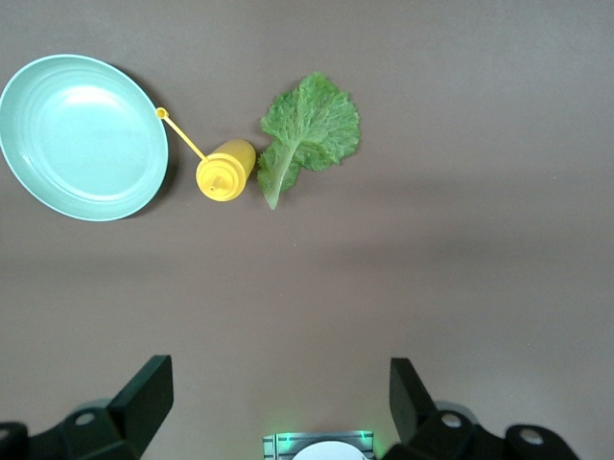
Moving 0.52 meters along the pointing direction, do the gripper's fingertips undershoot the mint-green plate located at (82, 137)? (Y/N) N.
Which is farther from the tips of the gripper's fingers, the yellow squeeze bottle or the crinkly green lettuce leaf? The crinkly green lettuce leaf.
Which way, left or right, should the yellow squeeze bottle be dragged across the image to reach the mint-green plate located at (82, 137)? Left.
